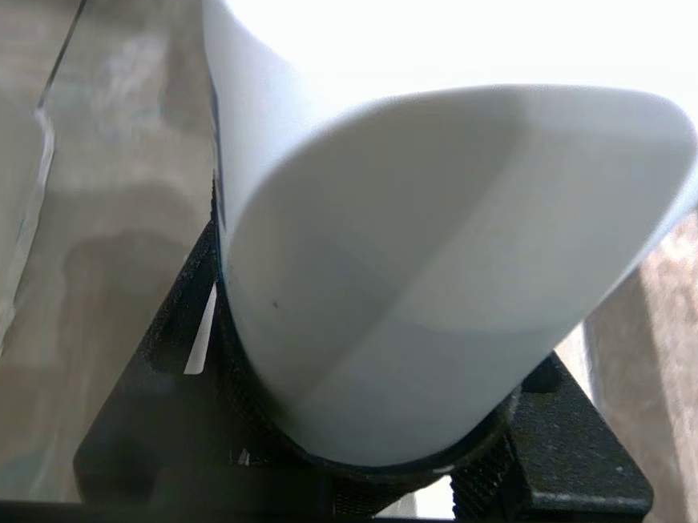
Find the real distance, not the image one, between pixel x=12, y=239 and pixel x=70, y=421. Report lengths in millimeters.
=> Approximately 93 millimeters.
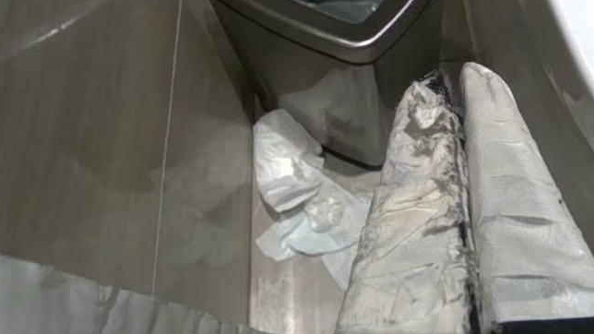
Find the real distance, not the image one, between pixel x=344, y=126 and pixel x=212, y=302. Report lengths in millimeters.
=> Approximately 246 millimeters.
